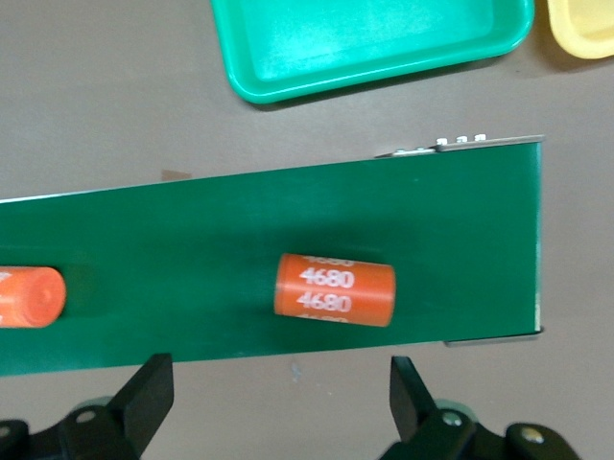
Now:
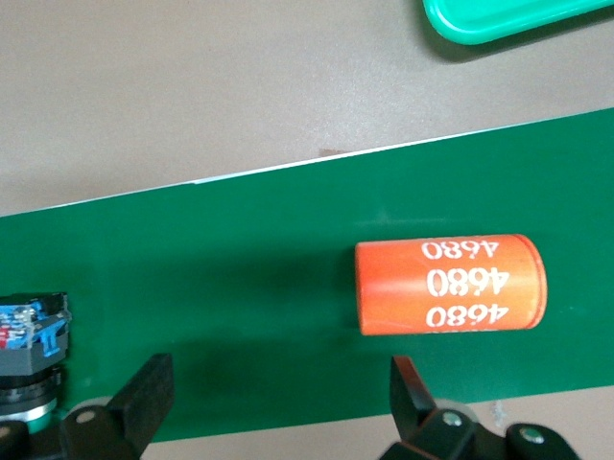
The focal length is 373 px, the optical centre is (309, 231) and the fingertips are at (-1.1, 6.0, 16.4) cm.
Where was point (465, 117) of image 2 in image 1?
[269, 152]
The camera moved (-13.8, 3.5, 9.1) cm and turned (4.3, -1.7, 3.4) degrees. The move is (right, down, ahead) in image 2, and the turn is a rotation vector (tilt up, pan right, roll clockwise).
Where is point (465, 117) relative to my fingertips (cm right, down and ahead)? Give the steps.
In image 1: (269, 152)
Lens distortion: small
Without the rotation = (269, 152) rotated by (-4.3, 1.7, -3.4) degrees = (277, 183)
Shift in x = 277 - 465 = -188 px
Pixels from centre = 277 - 309 = -32 px
Depth = (focal length * move right - pixels from centre * move ahead) / shift = (373 * (-13.8) - (-32) * 9.1) / (-188) = (-5147.4 - (-291.2)) / (-188) = -4856.2 / (-188) = 25.8 cm
Right of the camera ≈ 11.0 cm
Down from the camera ≈ -8.0 cm
Offset = (right, down, depth) - fingertips = (11.0, -8.0, 25.8) - (-1.1, 6.0, 16.4) = (12.1, -14.0, 9.4) cm
Would the fingertips close on that exact spot? no
